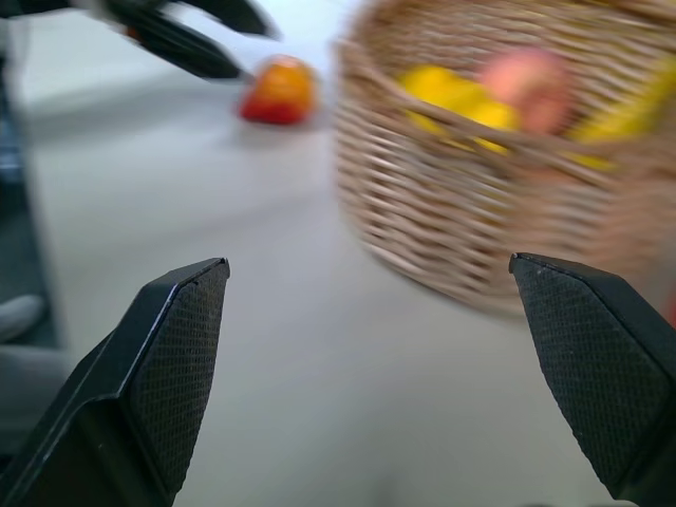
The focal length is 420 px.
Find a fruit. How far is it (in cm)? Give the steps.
Position in the image: (280, 99)
Opposite edges: (252, 86), (314, 93)
Span in the image = √((314 - 252)² + (93 - 86)²) = 62 px
True span ≈ 4.7 cm
Distance from the camera = focal length × true span / span in the image = 420 × 4.7 / 62 = 31.8 cm
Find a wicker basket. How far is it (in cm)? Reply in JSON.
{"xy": [442, 210], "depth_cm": 17.9}
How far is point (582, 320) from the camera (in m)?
0.07
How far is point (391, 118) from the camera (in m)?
0.17
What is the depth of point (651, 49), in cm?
23.6
